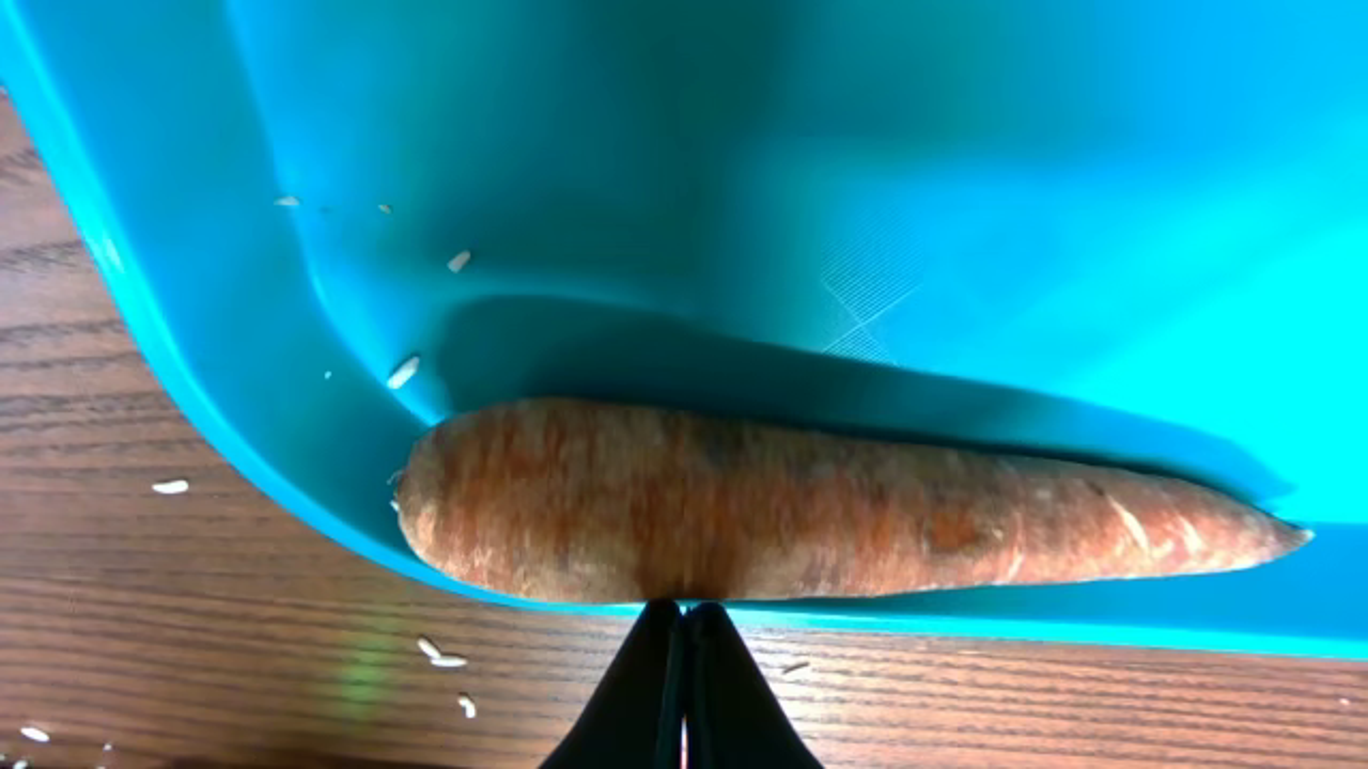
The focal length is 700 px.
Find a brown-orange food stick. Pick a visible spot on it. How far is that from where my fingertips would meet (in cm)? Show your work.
Where the fingertips would meet: pixel (679, 632), depth: about 9.5 cm
Brown-orange food stick: pixel (832, 503), depth: about 9.2 cm
Forward = object depth - fingertip depth = 9.2 - 9.5 = -0.3 cm
Right of the fingertips: about 2.0 cm
Down from the fingertips: about -1.8 cm
Total distance = sqrt(forward^2 + right^2 + down^2) = sqrt((-0.3)^2 + 2.0^2 + (-1.8)^2) = 2.7 cm
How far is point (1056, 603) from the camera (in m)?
0.104
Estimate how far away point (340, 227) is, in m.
0.091
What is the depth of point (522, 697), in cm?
15.2
